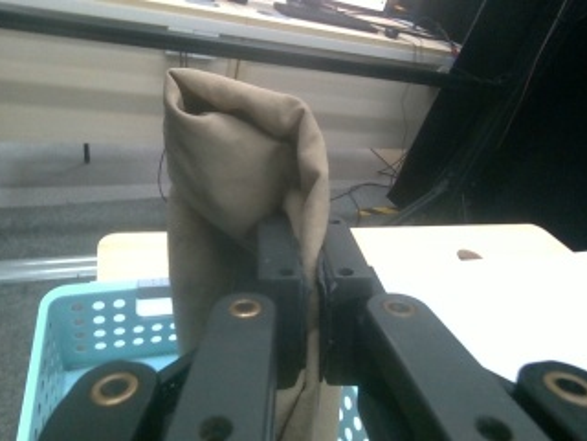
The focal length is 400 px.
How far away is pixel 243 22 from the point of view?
132.4 centimetres

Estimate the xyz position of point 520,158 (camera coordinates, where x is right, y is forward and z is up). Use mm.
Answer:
(862, 1589, 236)

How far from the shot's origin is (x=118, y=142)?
1389 millimetres

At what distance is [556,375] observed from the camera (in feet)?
0.203

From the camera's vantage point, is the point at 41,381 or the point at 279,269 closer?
the point at 279,269

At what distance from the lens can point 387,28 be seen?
1785mm

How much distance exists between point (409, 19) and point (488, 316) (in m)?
1.973

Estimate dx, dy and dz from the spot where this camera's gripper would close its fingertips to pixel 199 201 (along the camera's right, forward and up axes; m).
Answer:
(-0.028, 0.001, 0.013)

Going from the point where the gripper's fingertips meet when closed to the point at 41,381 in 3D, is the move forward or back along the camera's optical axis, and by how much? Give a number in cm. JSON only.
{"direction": "forward", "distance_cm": 11.7}

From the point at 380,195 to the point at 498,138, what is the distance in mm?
664

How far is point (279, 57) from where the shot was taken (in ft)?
3.473

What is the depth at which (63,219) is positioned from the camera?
1.348 meters

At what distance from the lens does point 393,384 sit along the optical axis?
6.2 cm

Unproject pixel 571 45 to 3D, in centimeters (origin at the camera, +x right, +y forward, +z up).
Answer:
(92.3, 139.8, 58.5)

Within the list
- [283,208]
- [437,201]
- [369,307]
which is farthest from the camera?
[437,201]

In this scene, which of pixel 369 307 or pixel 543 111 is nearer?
pixel 369 307

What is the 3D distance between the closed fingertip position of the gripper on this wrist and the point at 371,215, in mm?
1865

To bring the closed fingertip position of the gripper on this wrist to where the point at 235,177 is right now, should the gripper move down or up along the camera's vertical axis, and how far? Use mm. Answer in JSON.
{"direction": "up", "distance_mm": 19}

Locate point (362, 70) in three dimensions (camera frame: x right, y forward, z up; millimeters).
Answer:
(202, 1203, 446)

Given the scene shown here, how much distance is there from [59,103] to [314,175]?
1.414m

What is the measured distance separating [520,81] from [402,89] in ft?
1.566

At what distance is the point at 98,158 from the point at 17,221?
19.54 inches

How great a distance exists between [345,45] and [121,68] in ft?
2.717

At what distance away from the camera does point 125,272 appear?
44.3 cm

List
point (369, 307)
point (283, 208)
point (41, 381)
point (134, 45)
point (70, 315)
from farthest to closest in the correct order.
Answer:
point (134, 45), point (70, 315), point (41, 381), point (283, 208), point (369, 307)

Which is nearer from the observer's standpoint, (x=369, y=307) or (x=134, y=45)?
(x=369, y=307)

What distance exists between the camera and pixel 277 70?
59.03 inches
